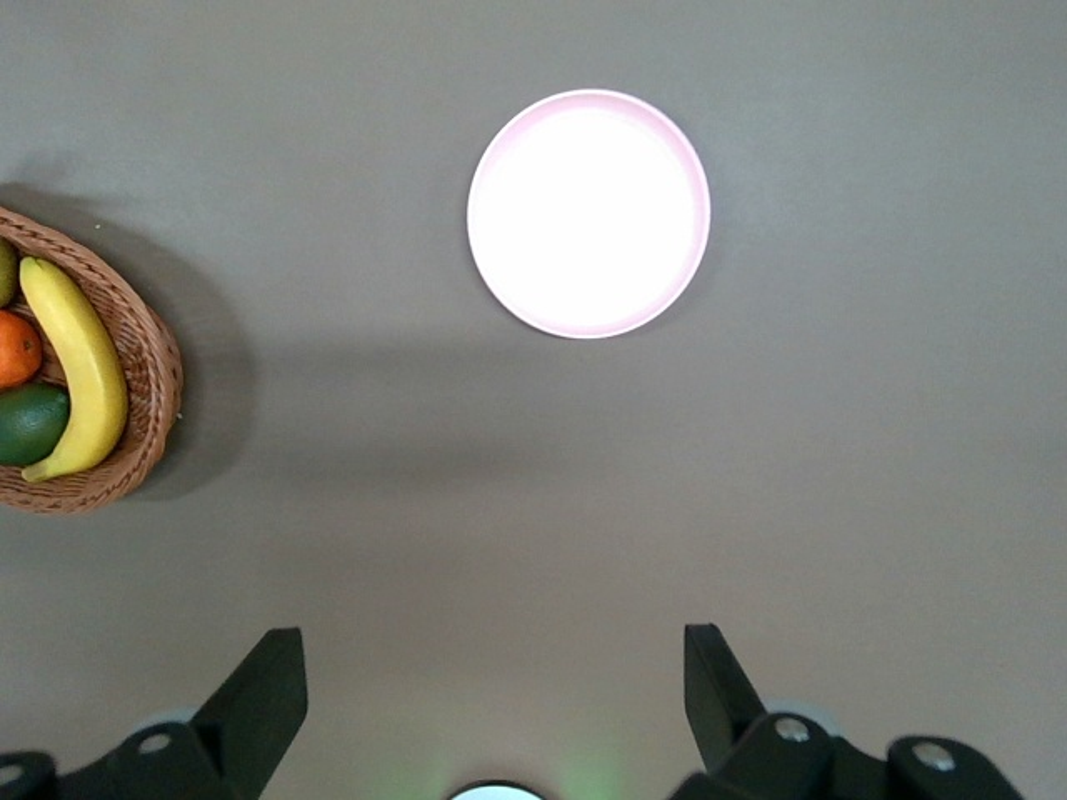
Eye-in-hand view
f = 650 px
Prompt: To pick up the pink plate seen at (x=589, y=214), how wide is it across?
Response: 7.8 inches

